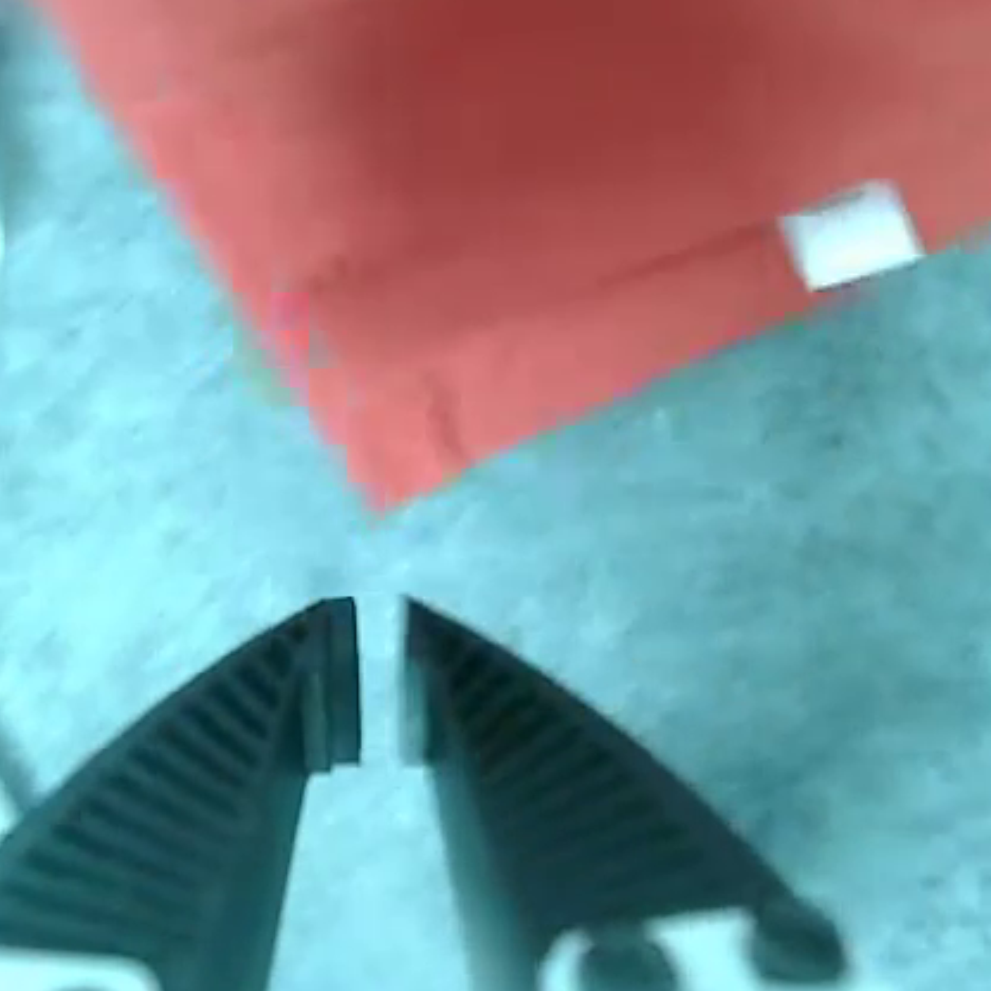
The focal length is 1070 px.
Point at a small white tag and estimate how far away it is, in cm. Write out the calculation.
Position in the image: (859, 236)
Edges: (795, 260), (905, 216)
Size in pixels = sqrt((905 - 795)^2 + (260 - 216)^2) = 118 px
Physical size ≈ 1.9 cm
Distance from the camera = focal length * physical size / size in pixels = 1070 * 1.9 / 118 = 17.2 cm
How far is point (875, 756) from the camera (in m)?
0.211
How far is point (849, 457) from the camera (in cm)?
19.2
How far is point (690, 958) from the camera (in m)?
0.074
